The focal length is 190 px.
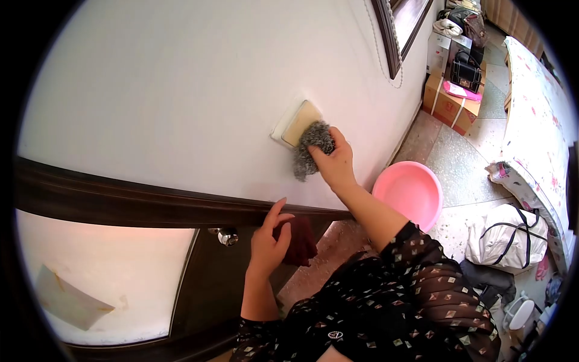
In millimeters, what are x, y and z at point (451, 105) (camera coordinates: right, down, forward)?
(905, -492, 742)

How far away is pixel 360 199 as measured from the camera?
0.278 metres

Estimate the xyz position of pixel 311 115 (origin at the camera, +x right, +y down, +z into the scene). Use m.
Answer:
(0.021, -0.121, 0.291)

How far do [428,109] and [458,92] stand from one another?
0.327 m

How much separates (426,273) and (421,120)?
4.126 feet

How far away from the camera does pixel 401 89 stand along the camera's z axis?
0.576m

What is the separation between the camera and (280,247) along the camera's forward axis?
1.005 ft

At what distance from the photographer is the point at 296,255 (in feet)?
1.063

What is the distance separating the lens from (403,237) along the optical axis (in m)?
0.241

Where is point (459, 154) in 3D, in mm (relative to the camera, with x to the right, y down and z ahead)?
(1093, -226, 895)

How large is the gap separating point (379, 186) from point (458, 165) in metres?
0.727

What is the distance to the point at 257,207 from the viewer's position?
0.320 m

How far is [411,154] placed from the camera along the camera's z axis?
3.481 ft

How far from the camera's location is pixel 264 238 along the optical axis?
306 millimetres

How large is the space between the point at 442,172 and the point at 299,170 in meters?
1.134

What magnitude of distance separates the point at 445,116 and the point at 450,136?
0.157 metres

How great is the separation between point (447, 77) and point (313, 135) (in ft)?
3.710

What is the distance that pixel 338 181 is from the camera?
0.288m
